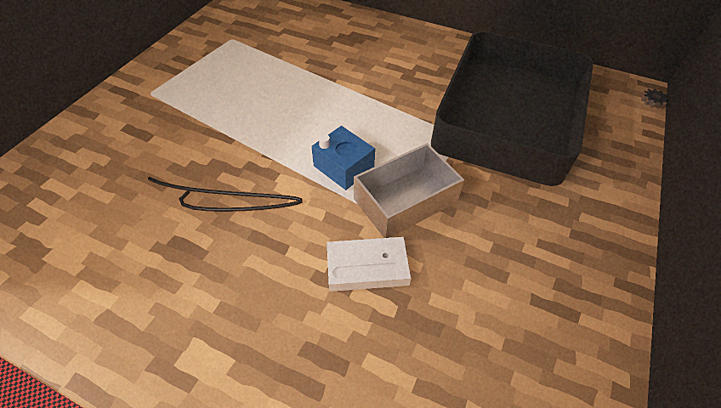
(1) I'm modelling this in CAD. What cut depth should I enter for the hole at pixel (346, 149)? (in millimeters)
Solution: 5mm
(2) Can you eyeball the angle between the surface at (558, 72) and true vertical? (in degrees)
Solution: 1°
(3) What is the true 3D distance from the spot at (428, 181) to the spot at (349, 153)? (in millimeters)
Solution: 144mm
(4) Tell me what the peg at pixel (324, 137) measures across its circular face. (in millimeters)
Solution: 17mm
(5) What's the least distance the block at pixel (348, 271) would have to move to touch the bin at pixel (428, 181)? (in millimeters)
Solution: 10mm
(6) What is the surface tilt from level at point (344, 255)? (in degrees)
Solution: 0°
